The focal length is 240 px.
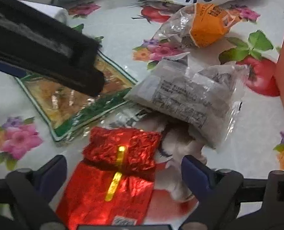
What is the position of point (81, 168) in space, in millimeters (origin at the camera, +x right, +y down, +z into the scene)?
(-42, 38, 164)

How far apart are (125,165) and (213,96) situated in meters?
0.09

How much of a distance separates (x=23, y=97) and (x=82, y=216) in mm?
148

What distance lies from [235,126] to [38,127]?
17.5 centimetres

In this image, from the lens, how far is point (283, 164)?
17.2 centimetres

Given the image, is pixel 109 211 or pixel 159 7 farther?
pixel 159 7

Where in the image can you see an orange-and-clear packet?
[205,27]

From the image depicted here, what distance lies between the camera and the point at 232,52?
0.27m

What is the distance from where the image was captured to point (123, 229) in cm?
5.7

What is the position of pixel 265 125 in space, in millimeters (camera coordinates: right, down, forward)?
(112, 11, 200)

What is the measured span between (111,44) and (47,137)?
144 mm

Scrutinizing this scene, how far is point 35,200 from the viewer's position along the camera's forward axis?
0.07 m

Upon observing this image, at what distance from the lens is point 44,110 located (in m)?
0.22

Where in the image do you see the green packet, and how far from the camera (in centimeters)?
(72, 108), 21.4 centimeters

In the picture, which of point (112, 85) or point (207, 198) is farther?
point (112, 85)

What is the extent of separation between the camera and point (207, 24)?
22.7cm

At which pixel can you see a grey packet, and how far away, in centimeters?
[189,98], 18.5 centimeters

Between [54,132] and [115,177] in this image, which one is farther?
[54,132]

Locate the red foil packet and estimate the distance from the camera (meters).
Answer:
[117, 180], 0.161 meters

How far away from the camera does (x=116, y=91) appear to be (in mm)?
227

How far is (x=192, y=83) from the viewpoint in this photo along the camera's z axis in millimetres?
187
